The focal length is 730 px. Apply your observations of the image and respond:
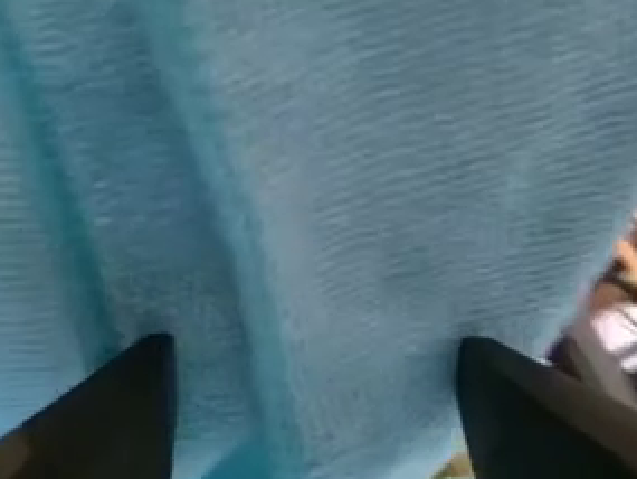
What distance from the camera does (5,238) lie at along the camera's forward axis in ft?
0.344

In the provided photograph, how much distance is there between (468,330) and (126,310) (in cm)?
5.2

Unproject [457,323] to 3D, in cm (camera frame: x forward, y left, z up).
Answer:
(11.2, -2.1, -1.3)

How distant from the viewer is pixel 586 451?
0.248 feet

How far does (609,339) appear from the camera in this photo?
3.067 meters

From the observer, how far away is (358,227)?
4.00 inches

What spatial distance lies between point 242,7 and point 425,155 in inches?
1.27

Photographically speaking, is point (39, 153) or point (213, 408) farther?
point (213, 408)

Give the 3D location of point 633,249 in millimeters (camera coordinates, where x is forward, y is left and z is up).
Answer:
(2742, -1127, -39)

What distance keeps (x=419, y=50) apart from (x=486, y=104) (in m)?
0.012

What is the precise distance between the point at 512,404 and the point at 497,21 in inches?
1.92

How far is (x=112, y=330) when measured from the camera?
0.101 metres

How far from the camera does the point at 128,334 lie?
10.2 centimetres

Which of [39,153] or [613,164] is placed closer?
[39,153]

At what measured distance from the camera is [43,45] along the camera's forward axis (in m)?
0.084

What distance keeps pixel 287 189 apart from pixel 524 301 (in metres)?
0.043

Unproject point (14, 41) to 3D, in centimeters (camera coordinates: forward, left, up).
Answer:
(8.3, 3.6, 2.3)

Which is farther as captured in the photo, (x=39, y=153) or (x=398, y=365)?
(x=398, y=365)

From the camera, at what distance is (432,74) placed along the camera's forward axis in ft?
0.321

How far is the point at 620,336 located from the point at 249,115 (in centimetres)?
323.6

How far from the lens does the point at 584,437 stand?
0.077 m
